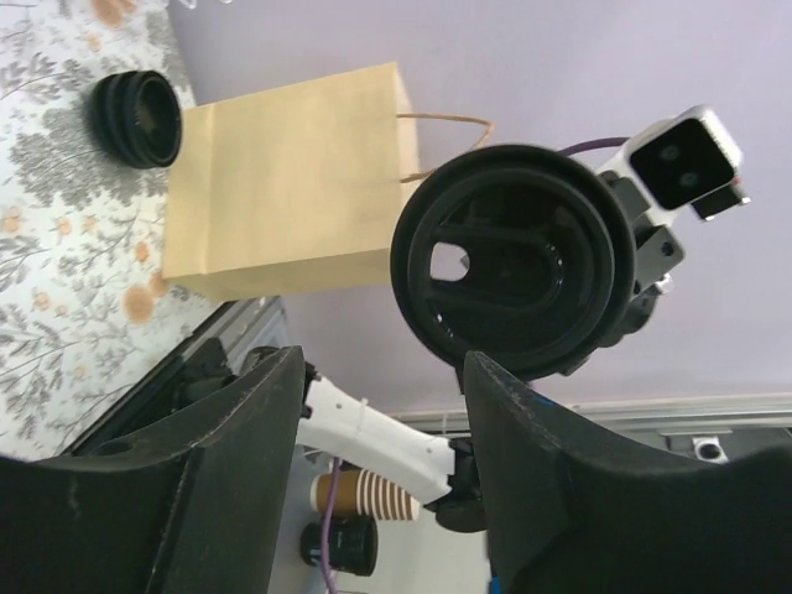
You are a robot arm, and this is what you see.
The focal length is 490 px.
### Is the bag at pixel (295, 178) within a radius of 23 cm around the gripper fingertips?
no

